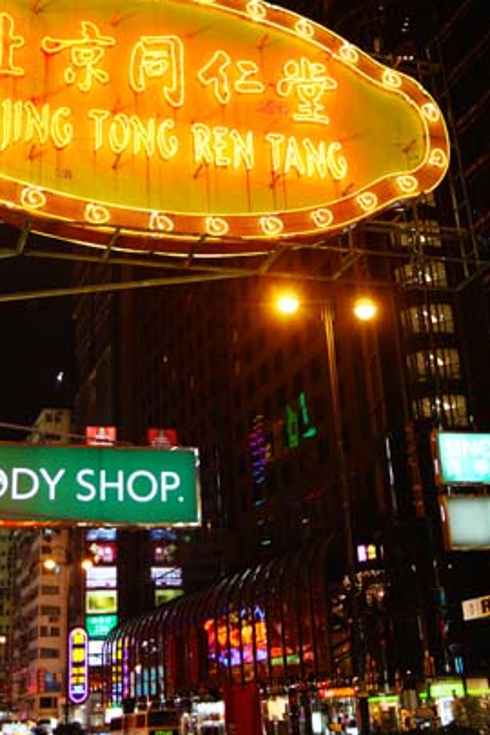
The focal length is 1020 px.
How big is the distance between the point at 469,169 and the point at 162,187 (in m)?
55.9

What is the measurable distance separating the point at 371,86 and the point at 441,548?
2679 inches

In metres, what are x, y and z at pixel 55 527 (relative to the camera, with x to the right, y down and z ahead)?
(-2.17, 1.78, 11.96)

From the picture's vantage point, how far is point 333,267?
1361 centimetres

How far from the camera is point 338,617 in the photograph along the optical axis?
251 ft

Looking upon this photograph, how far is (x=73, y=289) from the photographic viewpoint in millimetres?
10015

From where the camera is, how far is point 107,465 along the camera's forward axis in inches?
440

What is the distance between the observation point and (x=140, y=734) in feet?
249

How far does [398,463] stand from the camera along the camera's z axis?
8097cm

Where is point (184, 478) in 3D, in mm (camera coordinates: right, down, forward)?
(-674, 1190, 11530)

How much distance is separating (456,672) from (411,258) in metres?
67.6

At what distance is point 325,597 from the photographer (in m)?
77.4

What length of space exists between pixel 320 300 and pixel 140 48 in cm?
487

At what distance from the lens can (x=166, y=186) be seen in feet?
30.9

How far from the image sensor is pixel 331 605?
77.0 metres

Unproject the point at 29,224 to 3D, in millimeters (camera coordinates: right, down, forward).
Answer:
(-1886, -1271, 8817)
